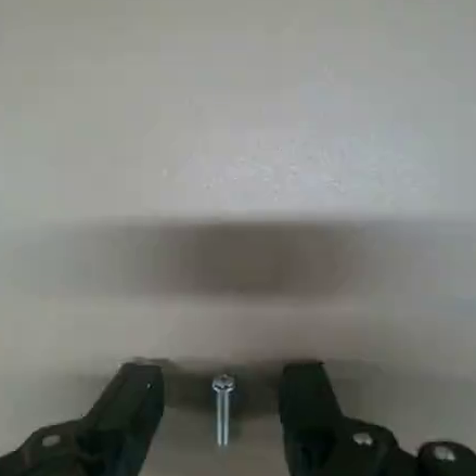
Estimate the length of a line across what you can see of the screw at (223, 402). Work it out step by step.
Physical size ≈ 3.0 cm
Endpoints: (223, 374), (223, 446)
Size in pixels = 446 - 374 = 72 px
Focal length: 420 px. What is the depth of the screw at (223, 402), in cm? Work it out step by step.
Distance from the camera = focal length × physical size / size in pixels = 420 × 3.0 / 72 = 17.5 cm
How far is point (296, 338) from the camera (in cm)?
16.2
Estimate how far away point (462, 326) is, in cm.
15.7
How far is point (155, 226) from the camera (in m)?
0.16
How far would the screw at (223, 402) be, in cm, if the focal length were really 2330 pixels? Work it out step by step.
Distance from the camera = focal length × physical size / size in pixels = 2330 × 3.0 / 72 = 97.1 cm
